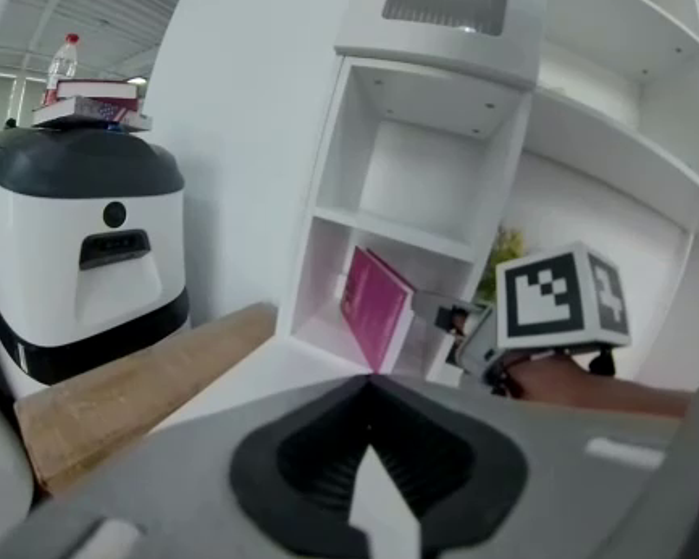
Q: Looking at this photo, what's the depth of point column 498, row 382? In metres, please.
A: 0.167
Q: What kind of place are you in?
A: I'm in an indoor space with white walls and white shelving.
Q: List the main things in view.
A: Shelves, books, bottle, white and dark grey machine, marker cube, plant, arm
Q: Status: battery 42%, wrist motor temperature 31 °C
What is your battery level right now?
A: My battery level is 42%.
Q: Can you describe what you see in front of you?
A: I see a white shelving unit with a pink book standing in a lower compartment, and a hand-held device with a black-and-white marker cube next to it. On the left is a white and dark grey machine with books and a bottle on top. A brown, wooden-looking piece lies near the shelf, and part of a gripper is at the bottom of the view.
